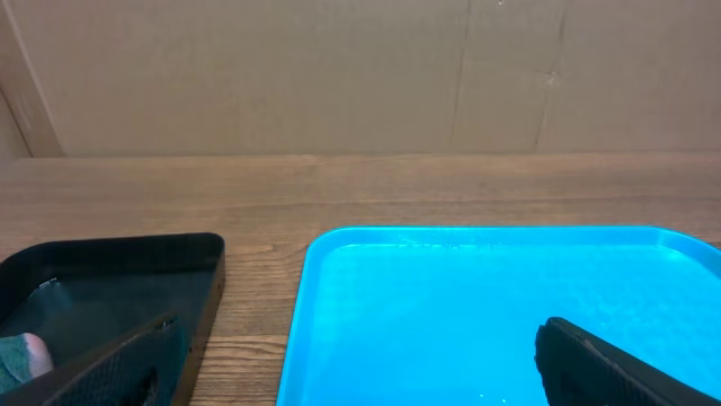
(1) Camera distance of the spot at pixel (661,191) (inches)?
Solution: I'd estimate 19.5 inches.
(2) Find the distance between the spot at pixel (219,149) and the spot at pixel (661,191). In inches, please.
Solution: The distance is about 26.1 inches.
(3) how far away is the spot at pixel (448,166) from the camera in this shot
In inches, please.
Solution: About 22.2 inches.
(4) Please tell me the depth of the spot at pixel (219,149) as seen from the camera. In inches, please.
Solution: 24.0 inches.
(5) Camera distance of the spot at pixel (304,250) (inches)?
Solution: It's about 15.3 inches away.
